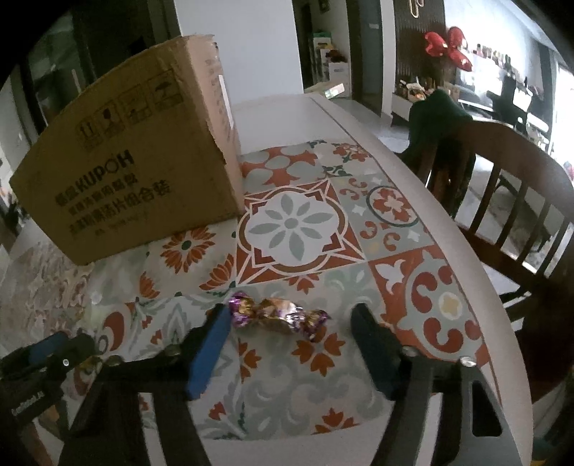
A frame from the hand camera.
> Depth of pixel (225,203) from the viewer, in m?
0.169
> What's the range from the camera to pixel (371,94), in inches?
88.5
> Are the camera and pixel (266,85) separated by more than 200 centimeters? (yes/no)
No
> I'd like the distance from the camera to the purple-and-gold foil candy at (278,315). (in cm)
11.1
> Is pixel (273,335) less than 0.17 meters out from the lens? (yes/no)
Yes
